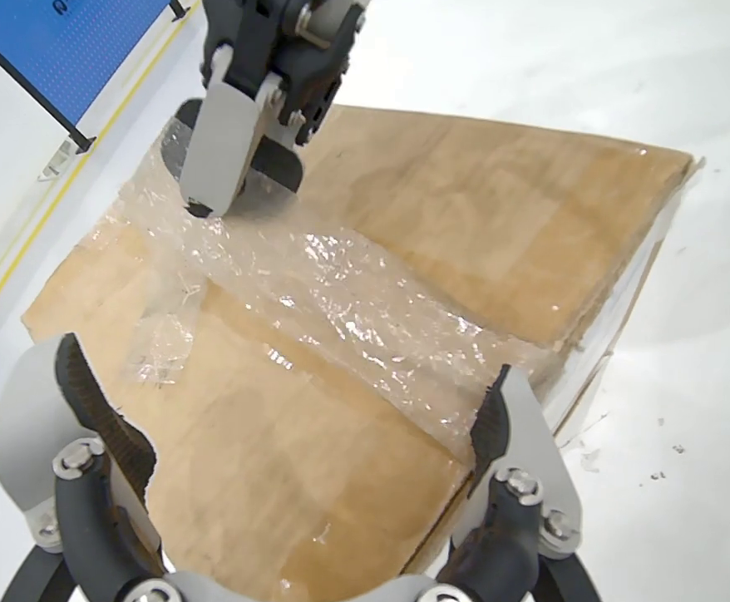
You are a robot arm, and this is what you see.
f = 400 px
Q1. Report the depth value at pixel (208, 234). Use centimetres. Tell me briefly.
A1. Relative to the camera, pixel (208, 234) sits at a depth of 19.9 cm.

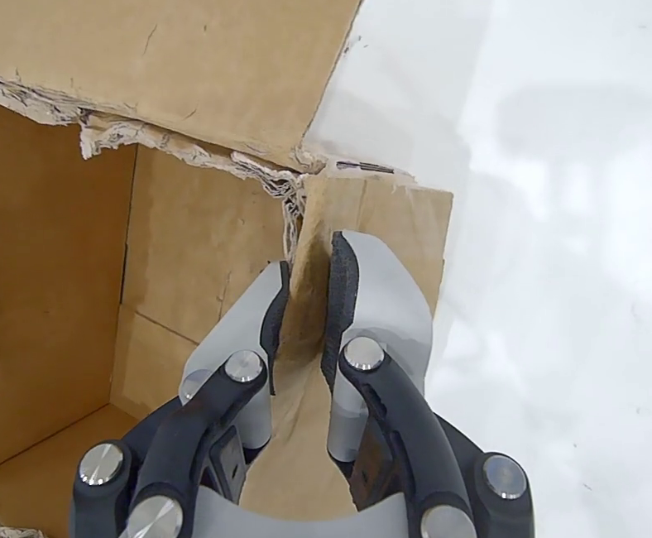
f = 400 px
Q2. Report the depth value at pixel (320, 180). Use centimetres. Tell me briefly.
A2. Relative to the camera, pixel (320, 180) sits at a depth of 10.2 cm.

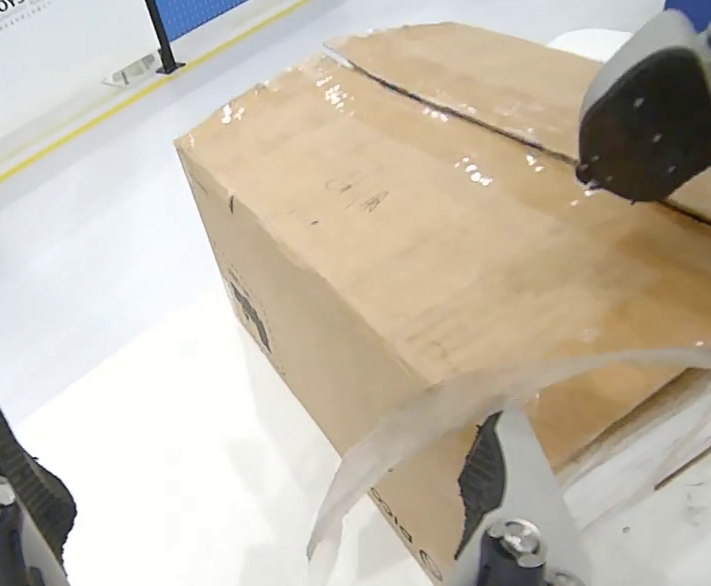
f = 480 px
Q3. Report the depth value at pixel (346, 371). Use centimetres. Tell me briefly.
A3. Relative to the camera, pixel (346, 371) sits at a depth of 22.7 cm.

